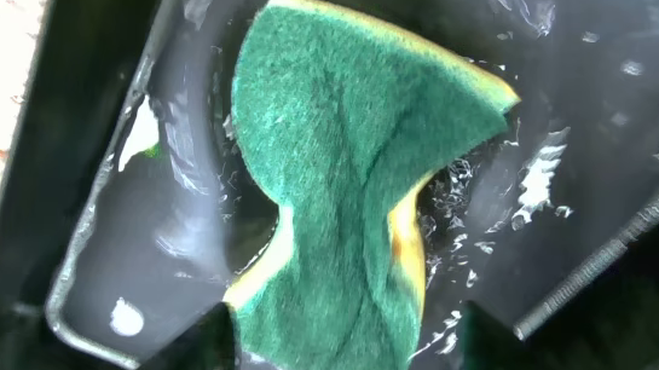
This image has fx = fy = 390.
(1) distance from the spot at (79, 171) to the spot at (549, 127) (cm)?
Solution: around 14.8 centimetres
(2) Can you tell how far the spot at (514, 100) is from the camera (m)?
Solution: around 0.117 metres
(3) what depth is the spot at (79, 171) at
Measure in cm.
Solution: around 12.6 centimetres
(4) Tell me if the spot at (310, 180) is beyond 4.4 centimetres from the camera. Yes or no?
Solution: yes
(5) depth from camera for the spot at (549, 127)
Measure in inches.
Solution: around 4.7 inches
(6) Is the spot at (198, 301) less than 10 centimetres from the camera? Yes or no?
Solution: no
